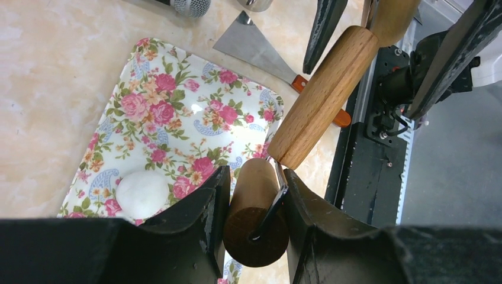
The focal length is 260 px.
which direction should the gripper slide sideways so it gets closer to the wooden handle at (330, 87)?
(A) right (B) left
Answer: (A)
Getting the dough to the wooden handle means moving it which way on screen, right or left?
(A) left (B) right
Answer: (B)
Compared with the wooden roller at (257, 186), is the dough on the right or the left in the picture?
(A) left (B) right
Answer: (A)
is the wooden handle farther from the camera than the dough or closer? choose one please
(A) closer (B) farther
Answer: (A)
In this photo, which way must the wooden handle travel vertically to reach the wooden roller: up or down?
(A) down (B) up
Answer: (A)
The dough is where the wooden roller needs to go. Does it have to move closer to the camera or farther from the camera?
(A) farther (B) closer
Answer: (A)
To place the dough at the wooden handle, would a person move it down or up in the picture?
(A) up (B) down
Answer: (A)
